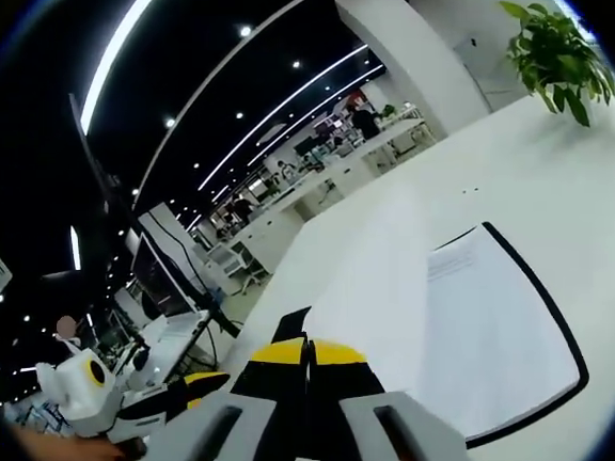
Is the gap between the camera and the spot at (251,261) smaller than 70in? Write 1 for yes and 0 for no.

0

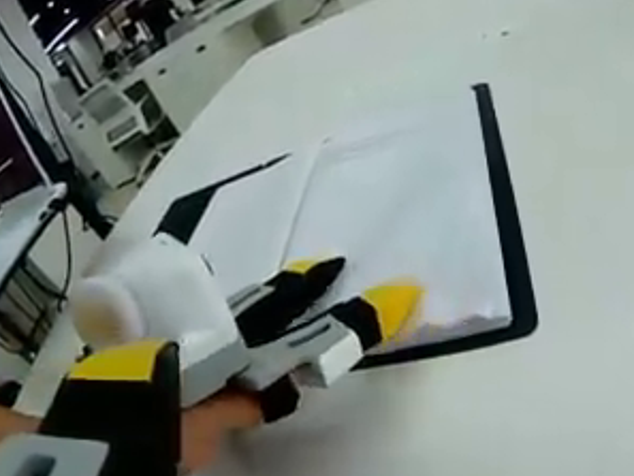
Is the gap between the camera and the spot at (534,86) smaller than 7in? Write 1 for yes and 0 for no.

0

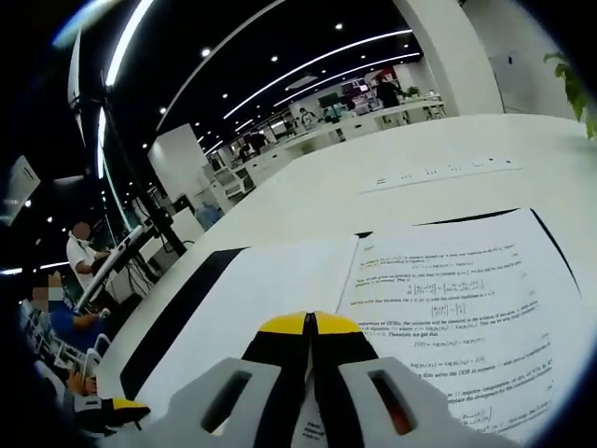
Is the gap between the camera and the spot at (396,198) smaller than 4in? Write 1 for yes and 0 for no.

0

